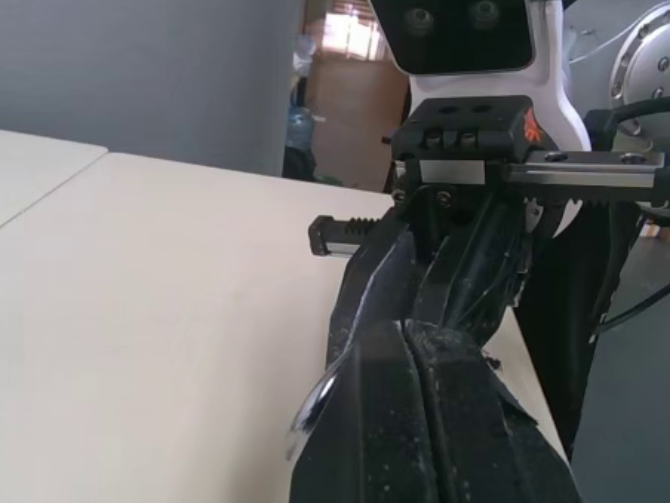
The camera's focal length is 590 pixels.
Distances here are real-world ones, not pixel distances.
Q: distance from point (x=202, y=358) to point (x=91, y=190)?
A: about 24.9 centimeters
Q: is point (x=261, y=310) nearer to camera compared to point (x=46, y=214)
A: yes
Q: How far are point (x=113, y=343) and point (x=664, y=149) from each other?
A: about 30.0 centimeters
